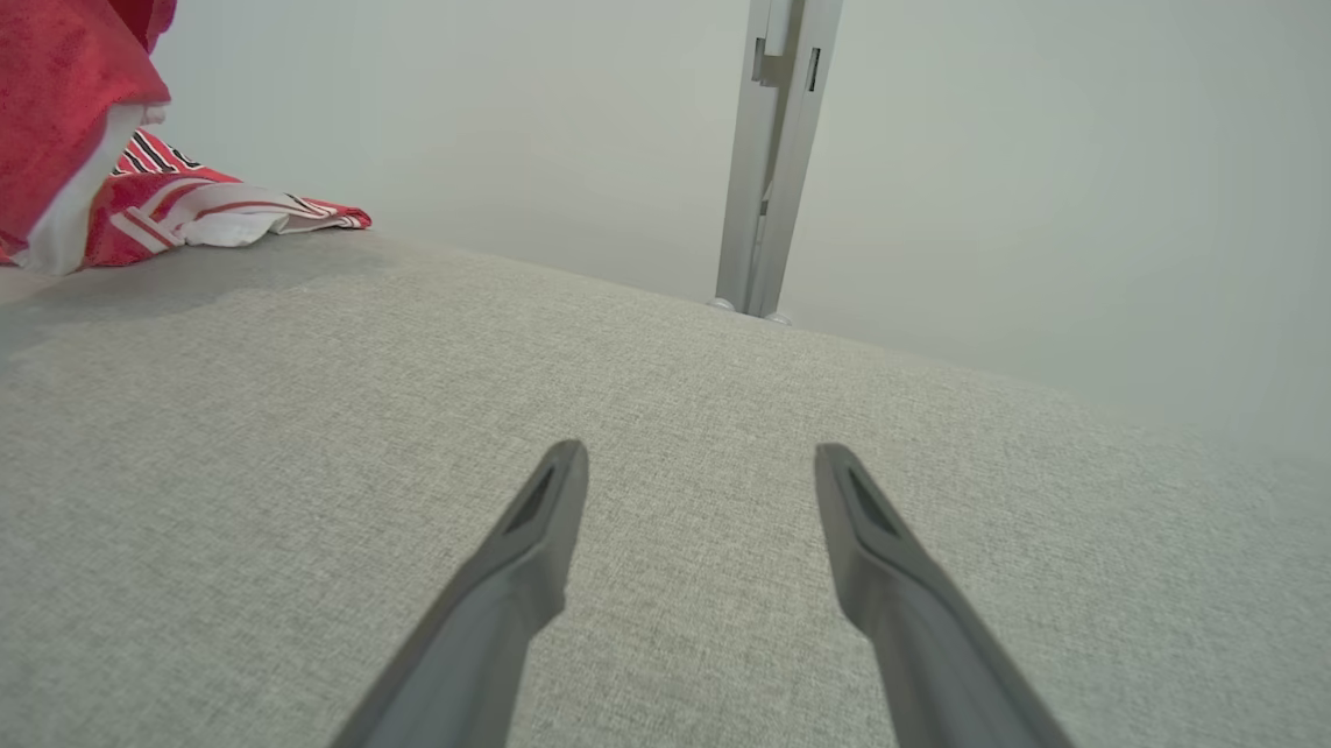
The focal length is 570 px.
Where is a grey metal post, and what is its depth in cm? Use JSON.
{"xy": [773, 147], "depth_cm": 57.7}
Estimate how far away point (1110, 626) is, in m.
0.18
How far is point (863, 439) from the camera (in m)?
0.25
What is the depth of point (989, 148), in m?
0.51
